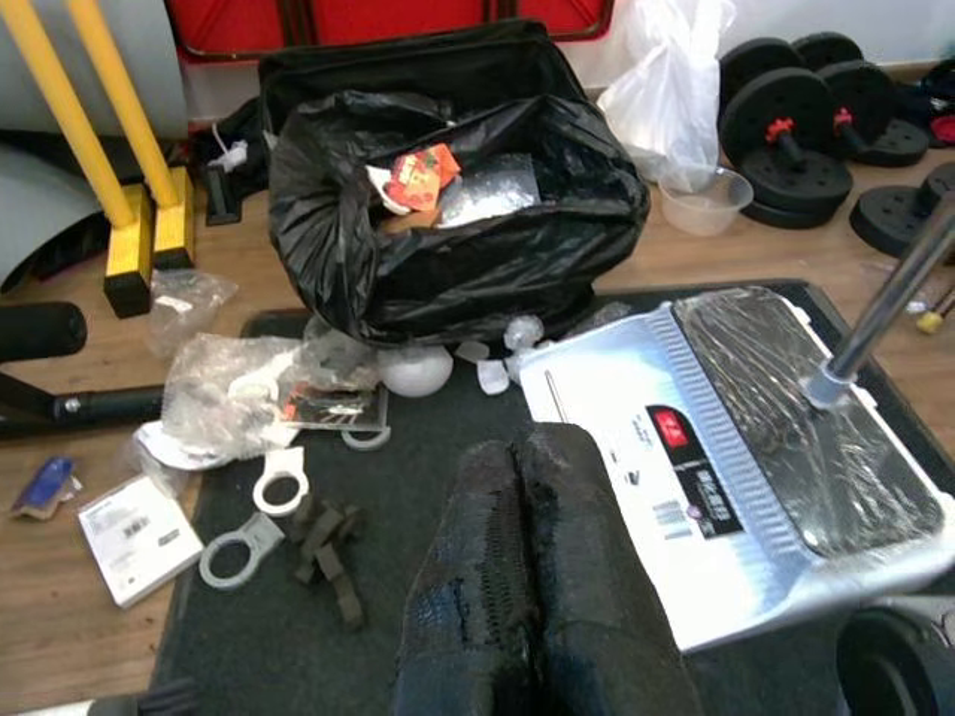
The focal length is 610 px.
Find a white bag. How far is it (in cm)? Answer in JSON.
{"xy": [661, 105], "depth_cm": 115.1}
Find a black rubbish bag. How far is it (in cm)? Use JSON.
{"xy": [415, 284], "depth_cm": 76.7}
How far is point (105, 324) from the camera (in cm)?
93.0
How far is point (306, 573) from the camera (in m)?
0.614
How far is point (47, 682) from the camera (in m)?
0.583
